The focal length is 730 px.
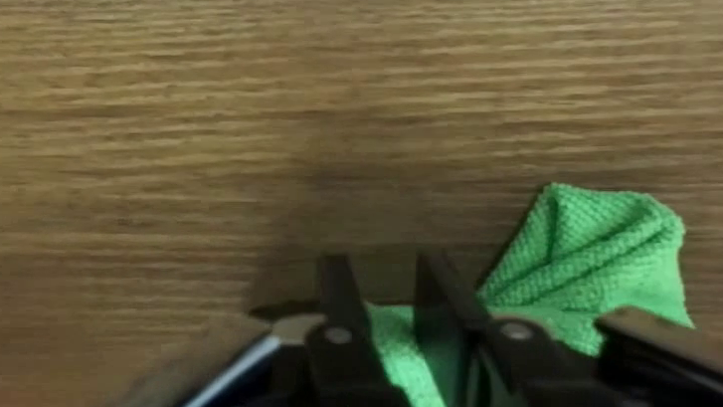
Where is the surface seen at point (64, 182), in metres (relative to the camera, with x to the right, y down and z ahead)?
(-0.092, -0.007, 0.217)

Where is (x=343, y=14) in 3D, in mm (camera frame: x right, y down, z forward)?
(-6, -54, 211)

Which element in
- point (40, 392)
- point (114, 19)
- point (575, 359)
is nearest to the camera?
point (575, 359)

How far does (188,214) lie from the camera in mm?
223

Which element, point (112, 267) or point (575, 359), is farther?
point (112, 267)

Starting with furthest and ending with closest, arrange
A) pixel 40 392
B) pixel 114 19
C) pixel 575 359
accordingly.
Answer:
pixel 40 392, pixel 114 19, pixel 575 359

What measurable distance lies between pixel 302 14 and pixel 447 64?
4.4 cm

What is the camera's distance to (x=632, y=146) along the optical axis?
23.0cm

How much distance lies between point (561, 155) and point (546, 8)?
0.043 m

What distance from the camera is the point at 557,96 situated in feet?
0.733

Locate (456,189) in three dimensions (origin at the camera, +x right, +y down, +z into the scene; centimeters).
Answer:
(2.9, -0.4, 22.8)

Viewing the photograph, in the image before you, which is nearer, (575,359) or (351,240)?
(575,359)

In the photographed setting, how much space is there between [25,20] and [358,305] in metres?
0.134

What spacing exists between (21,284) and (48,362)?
2.9 centimetres

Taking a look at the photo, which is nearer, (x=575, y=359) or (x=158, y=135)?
(x=575, y=359)

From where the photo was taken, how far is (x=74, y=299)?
22.7 cm

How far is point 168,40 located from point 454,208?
3.94 inches

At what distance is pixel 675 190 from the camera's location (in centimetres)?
23.4

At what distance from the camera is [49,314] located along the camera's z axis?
228 millimetres

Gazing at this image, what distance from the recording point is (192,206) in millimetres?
222

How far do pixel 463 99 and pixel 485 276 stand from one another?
0.057m

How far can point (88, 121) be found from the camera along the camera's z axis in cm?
21.3

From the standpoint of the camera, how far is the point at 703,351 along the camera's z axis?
127 millimetres
